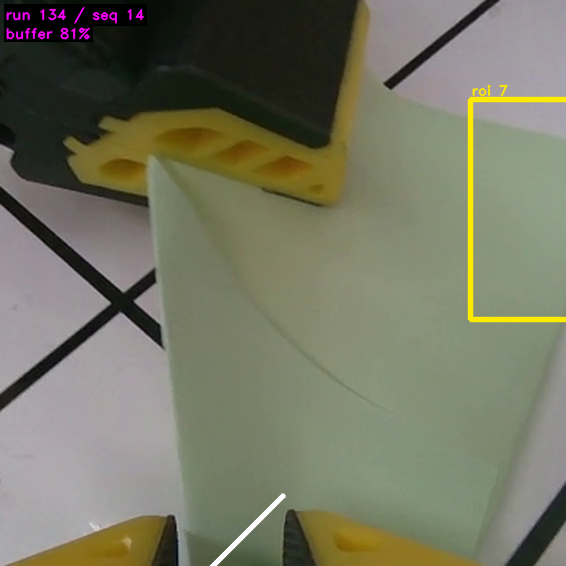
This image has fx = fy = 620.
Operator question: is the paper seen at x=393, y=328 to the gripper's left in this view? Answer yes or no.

no

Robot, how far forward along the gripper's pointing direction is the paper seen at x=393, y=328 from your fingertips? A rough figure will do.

57 mm ahead.

